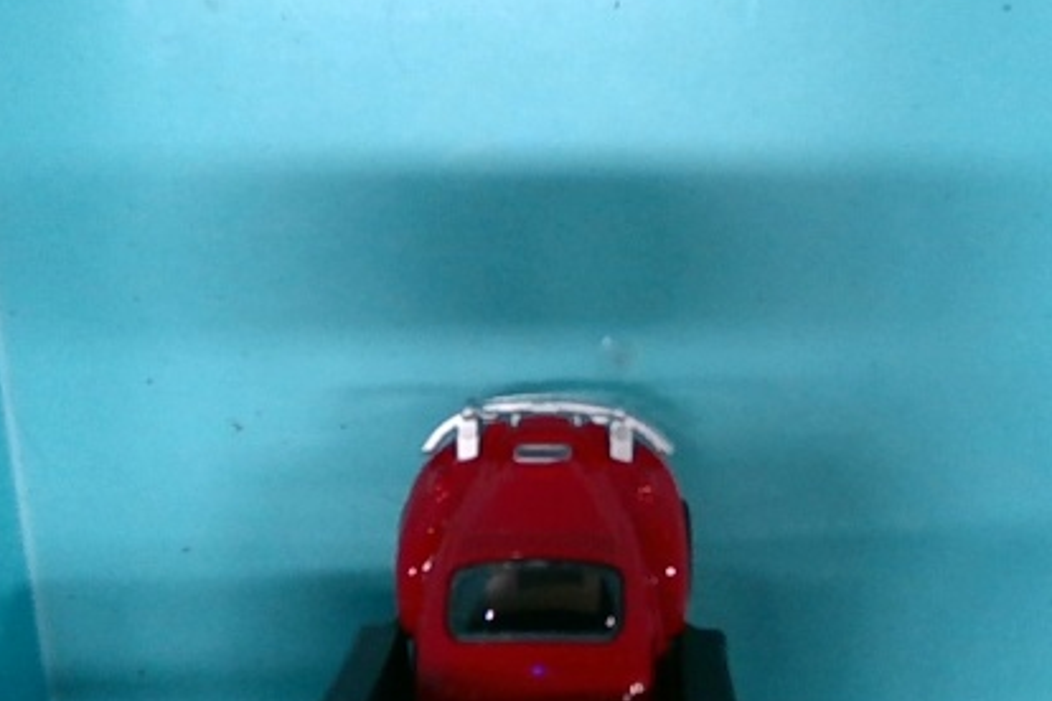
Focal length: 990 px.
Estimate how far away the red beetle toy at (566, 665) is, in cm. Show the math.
Physical size ≈ 3.3 cm
Endpoints: (415, 665), (654, 665)
Apparent size = 654 - 415 = 239 px
Distance = focal length · physical size / apparent size = 990 · 3.3 / 239 = 13.7 cm
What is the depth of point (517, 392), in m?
0.18
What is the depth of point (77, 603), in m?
0.18
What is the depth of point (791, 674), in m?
0.20
